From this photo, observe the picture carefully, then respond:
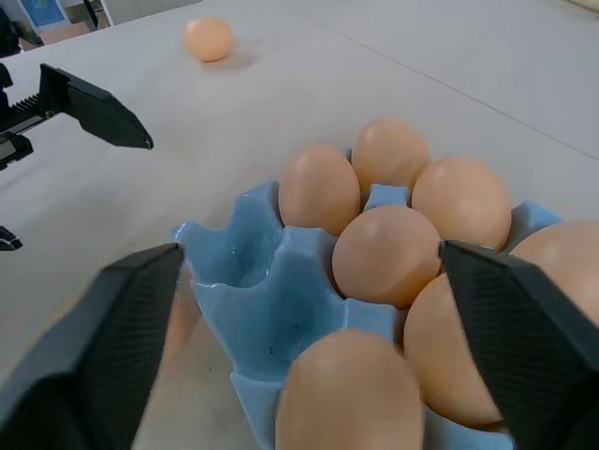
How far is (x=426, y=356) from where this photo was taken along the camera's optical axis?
11.6 cm

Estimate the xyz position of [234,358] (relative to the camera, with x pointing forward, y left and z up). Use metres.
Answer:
(0.138, 0.022, -0.050)

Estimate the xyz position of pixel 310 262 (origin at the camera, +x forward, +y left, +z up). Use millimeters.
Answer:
(153, -7, -16)

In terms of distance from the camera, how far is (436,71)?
31.4cm

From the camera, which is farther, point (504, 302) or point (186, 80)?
point (186, 80)

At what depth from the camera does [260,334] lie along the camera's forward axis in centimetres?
15.0

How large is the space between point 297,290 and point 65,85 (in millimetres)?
161

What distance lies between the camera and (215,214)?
0.746 feet

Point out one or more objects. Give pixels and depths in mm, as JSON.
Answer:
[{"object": "egg", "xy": [351, 398], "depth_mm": 98}]

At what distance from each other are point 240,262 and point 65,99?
0.423 feet

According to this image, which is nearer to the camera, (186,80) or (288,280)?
(288,280)

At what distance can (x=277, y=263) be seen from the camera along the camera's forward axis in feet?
0.513

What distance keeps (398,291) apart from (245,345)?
0.062 meters

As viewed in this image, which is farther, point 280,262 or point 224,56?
point 224,56

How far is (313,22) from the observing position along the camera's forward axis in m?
0.442

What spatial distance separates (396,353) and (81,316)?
8.2 centimetres

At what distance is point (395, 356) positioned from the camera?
10.5 centimetres

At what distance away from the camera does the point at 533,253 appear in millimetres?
131
